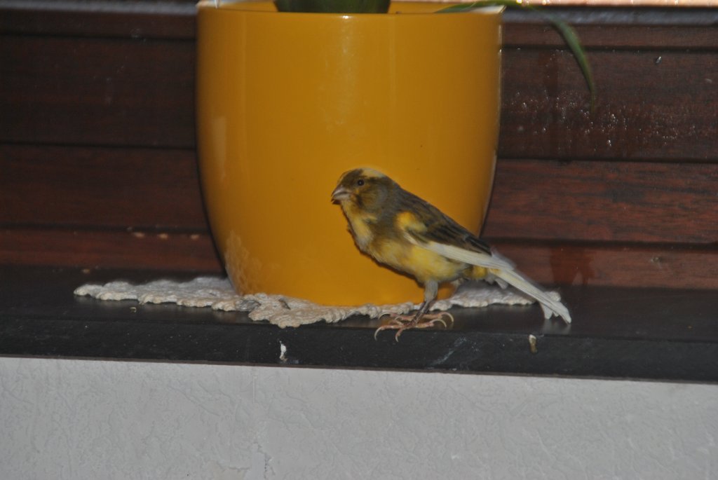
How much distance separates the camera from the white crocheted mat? 70.8 cm.
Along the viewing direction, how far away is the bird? 67.8 cm.
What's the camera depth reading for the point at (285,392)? 70.7 cm.
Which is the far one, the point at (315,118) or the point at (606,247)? The point at (606,247).
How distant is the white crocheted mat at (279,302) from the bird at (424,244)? 8.1 cm.
